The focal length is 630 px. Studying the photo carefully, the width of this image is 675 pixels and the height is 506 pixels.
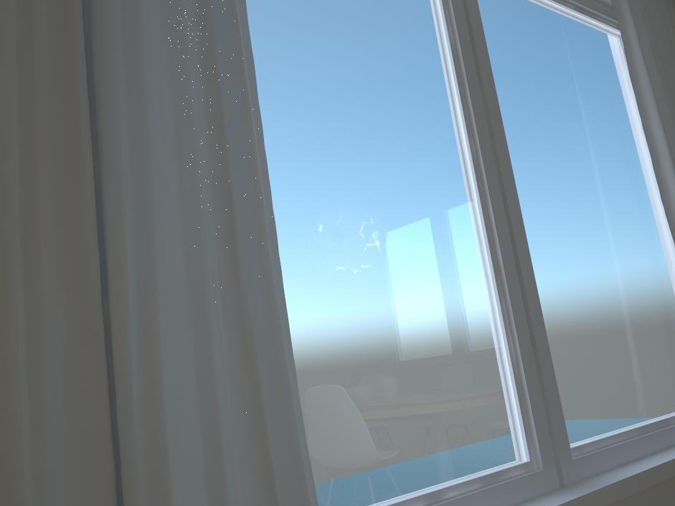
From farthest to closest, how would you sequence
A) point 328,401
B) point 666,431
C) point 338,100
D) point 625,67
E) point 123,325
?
point 625,67, point 666,431, point 338,100, point 328,401, point 123,325

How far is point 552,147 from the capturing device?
241cm

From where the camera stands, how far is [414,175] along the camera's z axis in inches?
74.3

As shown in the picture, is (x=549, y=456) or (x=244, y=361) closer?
(x=244, y=361)

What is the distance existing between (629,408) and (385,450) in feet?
3.83

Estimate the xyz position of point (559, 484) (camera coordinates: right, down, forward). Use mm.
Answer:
(662, 687, 1945)

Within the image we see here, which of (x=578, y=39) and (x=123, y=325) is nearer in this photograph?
(x=123, y=325)

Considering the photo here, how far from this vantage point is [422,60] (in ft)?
6.70

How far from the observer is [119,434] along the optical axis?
102 cm

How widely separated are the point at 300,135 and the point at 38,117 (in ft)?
2.36

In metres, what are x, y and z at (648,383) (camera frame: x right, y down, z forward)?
(1.16, 0.49, 2.43)

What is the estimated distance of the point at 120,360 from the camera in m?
1.03

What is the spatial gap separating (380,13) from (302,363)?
113 cm

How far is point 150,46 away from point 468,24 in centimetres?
137

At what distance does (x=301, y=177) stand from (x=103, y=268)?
632 mm

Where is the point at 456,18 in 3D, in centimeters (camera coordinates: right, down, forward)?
(41, -81, 216)

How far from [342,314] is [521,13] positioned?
5.28 feet

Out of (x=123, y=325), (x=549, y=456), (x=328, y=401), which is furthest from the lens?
(x=549, y=456)

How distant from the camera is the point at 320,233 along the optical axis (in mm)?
1615

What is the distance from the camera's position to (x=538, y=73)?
2.48m

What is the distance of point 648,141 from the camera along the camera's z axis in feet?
8.79

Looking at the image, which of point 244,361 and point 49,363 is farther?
point 244,361

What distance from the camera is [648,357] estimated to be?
247 cm
